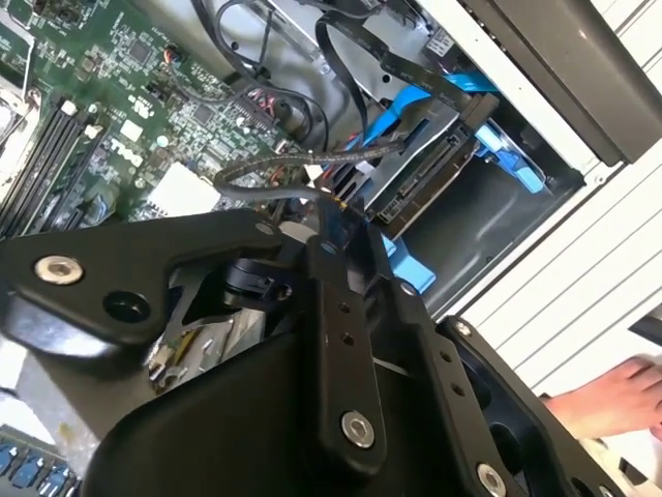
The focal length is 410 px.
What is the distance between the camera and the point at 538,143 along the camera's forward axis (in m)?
0.196

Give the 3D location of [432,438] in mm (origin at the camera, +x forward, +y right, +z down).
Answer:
(76, 19, 36)

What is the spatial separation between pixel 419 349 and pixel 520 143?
14.5 cm

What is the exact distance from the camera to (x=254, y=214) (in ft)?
0.382

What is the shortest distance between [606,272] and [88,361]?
451mm

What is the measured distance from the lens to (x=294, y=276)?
4.22 inches

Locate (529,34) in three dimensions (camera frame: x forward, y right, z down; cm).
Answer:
(16.4, 8.1, -8.6)

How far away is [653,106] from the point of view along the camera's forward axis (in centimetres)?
18.2

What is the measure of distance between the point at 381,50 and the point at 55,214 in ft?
0.977

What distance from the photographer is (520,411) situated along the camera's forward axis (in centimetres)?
9.5

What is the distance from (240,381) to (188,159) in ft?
0.954

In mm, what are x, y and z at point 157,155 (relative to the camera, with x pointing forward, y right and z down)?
(327, -138, -73)

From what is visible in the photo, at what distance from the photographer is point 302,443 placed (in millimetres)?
66

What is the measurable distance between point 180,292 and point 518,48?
16.3 cm

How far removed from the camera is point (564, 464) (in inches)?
3.22

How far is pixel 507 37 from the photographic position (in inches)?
6.52

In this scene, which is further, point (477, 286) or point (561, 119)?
point (477, 286)

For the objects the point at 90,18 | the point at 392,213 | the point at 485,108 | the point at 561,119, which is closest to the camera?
the point at 485,108

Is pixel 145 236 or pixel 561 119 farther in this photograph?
pixel 561 119

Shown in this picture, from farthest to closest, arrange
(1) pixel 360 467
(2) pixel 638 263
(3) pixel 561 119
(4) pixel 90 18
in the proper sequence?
(2) pixel 638 263
(4) pixel 90 18
(3) pixel 561 119
(1) pixel 360 467

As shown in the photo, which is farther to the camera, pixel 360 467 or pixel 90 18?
pixel 90 18

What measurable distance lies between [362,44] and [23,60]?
265mm

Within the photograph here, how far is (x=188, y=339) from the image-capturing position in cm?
38.8
